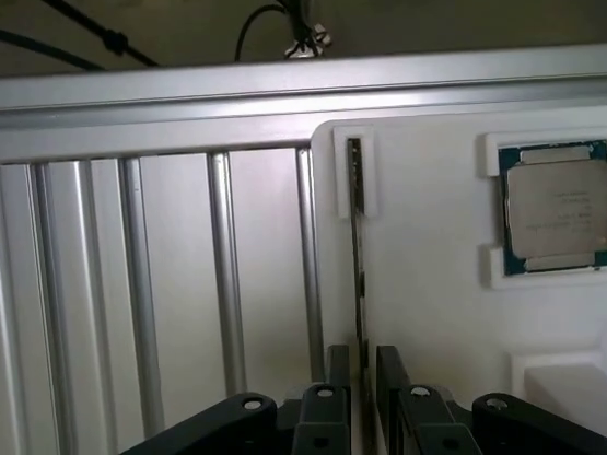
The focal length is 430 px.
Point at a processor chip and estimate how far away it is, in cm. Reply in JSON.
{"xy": [557, 189], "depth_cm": 17.0}
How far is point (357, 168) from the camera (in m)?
0.16
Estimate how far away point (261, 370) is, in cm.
19.3
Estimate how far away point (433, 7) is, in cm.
100.9
